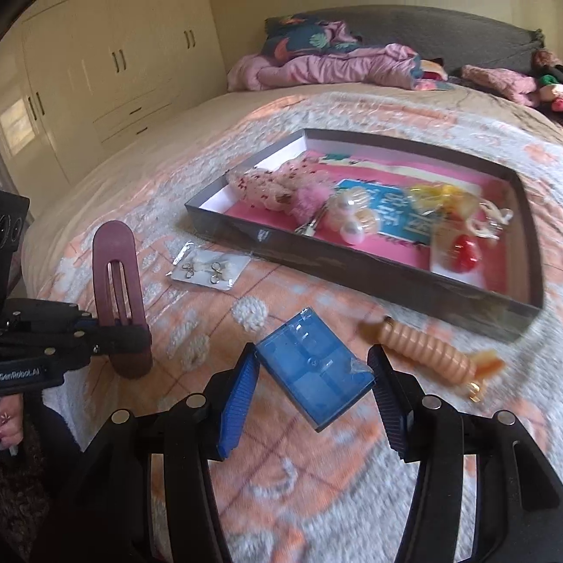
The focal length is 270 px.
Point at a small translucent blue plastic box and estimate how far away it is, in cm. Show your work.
Position in the image: (316, 370)
Edges: (284, 391), (342, 343)
Span in pixels = sqrt((342 - 284)**2 + (391 - 343)**2) = 75 px
Physical span ~ 2.9 cm
Depth = focal length * physical span / span in pixels = 270 * 2.9 / 75 = 10.4 cm
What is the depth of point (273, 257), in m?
0.21
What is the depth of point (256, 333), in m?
0.17
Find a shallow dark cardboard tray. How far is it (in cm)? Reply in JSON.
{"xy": [483, 311], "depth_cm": 13.6}
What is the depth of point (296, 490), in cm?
10.9
